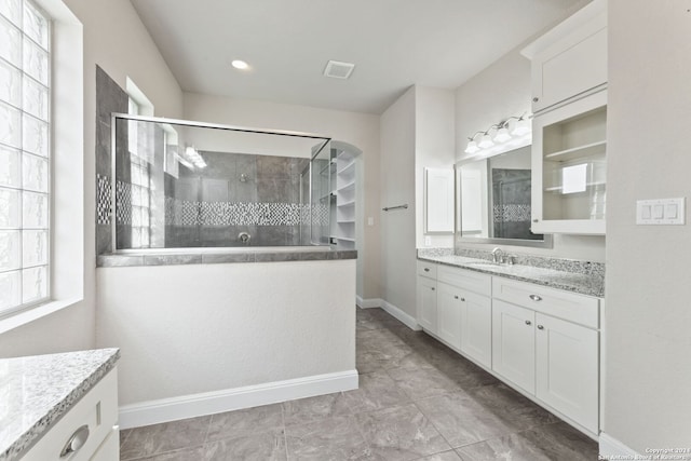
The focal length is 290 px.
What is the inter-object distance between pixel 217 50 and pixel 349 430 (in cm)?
326

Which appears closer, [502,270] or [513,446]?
[513,446]

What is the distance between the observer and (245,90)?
11.3 feet

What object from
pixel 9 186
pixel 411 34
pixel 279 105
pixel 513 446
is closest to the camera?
pixel 9 186

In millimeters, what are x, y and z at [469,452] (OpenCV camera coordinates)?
(652, 1173, 1506)

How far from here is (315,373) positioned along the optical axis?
2.00 metres

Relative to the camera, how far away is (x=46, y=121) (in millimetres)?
1465

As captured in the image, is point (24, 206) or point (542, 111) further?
point (542, 111)

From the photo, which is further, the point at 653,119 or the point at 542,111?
the point at 542,111

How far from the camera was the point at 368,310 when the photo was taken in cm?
409

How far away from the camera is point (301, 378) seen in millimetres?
1968

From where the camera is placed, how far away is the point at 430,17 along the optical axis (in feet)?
7.38

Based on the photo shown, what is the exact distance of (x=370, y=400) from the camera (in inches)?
77.0

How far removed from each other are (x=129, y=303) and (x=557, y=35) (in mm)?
3201

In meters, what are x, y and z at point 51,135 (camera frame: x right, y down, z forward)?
(-1.53, -0.49, 1.48)

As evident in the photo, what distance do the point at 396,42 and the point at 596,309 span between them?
2489mm

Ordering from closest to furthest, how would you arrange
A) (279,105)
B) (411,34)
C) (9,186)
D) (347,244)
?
(9,186) < (411,34) < (279,105) < (347,244)

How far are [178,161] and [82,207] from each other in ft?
2.53

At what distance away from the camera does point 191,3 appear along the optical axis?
6.97 ft

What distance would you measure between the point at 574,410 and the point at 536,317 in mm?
498

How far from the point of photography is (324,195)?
2.50 meters

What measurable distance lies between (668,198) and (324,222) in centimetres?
197

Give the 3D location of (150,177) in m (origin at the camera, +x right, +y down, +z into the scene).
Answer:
(-1.39, -0.38, 2.04)
